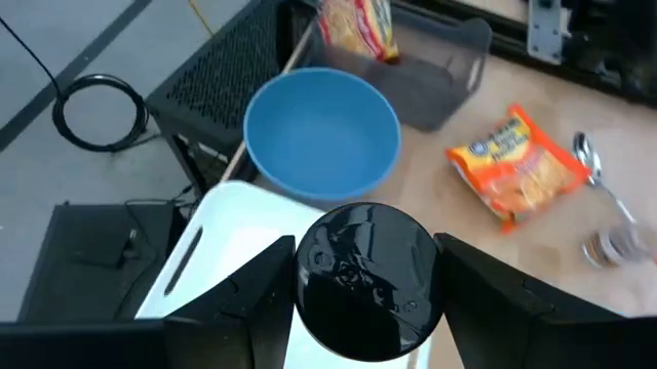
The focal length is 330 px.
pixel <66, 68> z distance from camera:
144 cm
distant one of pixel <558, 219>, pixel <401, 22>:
pixel <401, 22>
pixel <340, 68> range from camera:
37 cm
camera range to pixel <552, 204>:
39 cm
